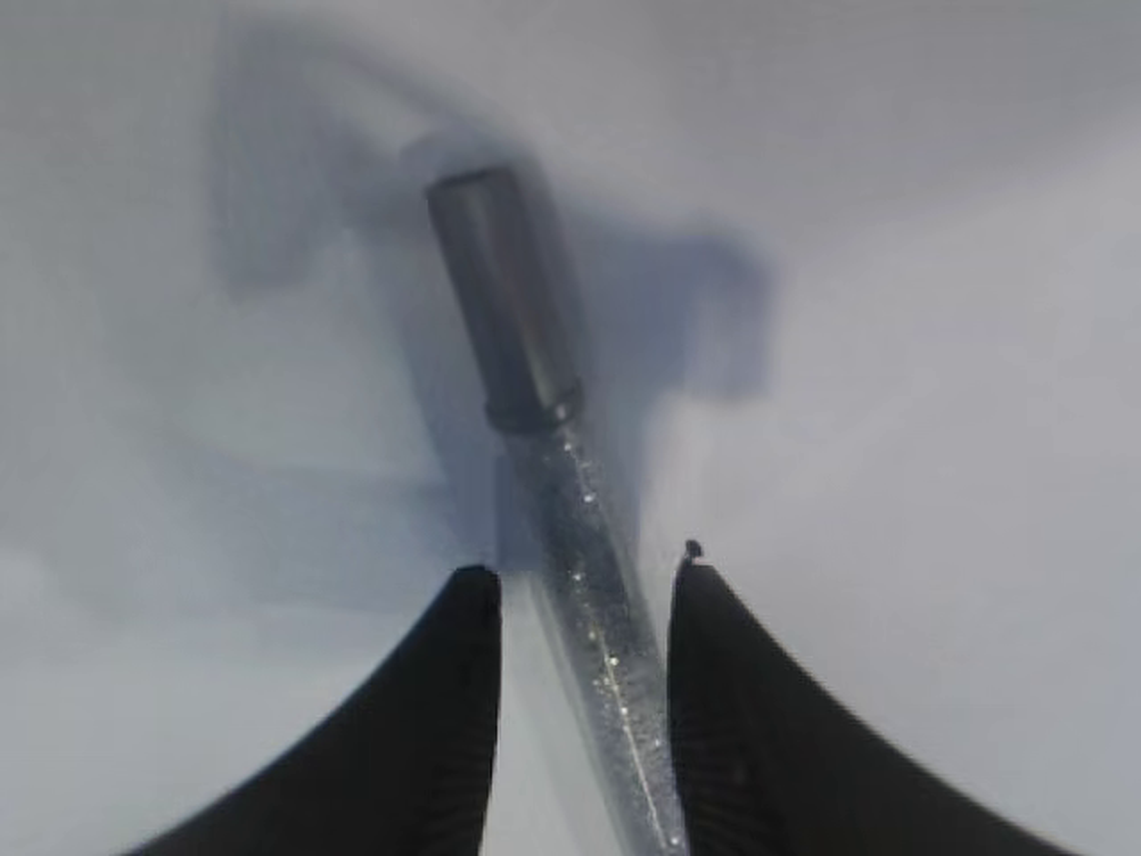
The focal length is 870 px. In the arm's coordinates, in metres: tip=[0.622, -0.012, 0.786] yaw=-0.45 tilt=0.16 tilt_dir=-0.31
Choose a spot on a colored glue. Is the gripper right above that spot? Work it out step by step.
Colored glue: pixel (571, 535)
Going straight down, the gripper lands at: (576, 587)
Offset right in the image: about -0.001 m
Offset up in the image: about 0.009 m
Image right, in the arm's axes = (cos(yaw), sin(yaw)) = (cos(-0.45), sin(-0.45)) = (0.900, -0.435)
Image up, in the arm's axes = (-sin(yaw), cos(yaw)) = (0.435, 0.900)
Move = offset right * image right + offset up * image up = -0.001 * (0.900, -0.435) + 0.009 * (0.435, 0.900) = (0.003, 0.009) m
New position = tip + move = (0.622, -0.012) + (0.003, 0.009) = (0.625, -0.003) m
Distance to move = sqrt(0.003^2 + 0.009^2) = 0.009 m
Lined up (within 0.02 m)? 0.009 < 0.02, so yes
